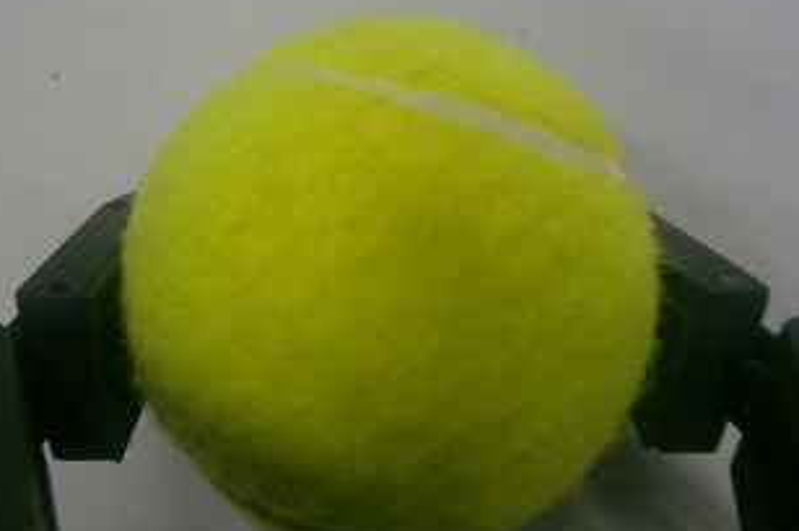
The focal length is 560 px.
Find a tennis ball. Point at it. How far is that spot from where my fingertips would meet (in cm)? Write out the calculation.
Where the fingertips would meet: at (367, 278), depth: about 11.2 cm
Tennis ball: at (390, 252), depth: about 5.5 cm
Ahead = object depth - fingertip depth = 5.5 - 11.2 = -5.7 cm
Right of the fingertips: about -0.2 cm
Down from the fingertips: about -0.7 cm
Straight-line distance = sqrt(ahead^2 + right^2 + down^2) = sqrt((-5.7)^2 + (-0.2)^2 + (-0.7)^2) = 5.7 cm
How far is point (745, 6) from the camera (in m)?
0.112
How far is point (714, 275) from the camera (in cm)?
7.3
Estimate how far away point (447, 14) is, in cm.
12.4
